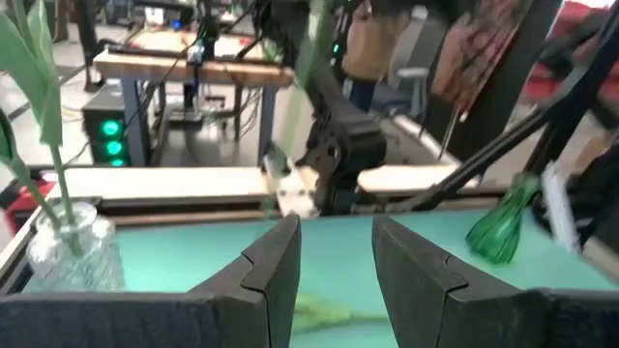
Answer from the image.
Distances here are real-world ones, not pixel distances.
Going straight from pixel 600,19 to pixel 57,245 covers 69.6 cm.
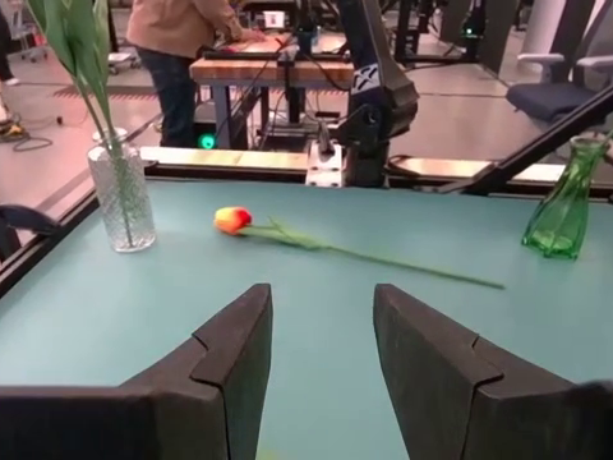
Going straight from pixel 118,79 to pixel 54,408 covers 552.1 cm.
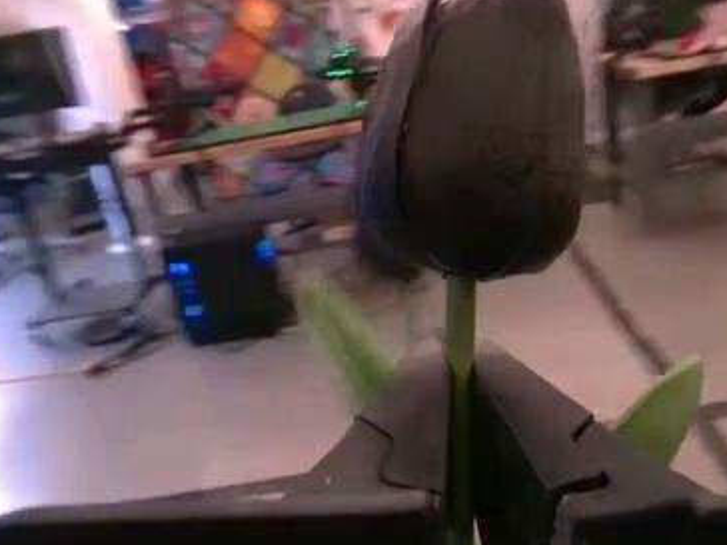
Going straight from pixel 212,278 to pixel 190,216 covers 35.2 cm.
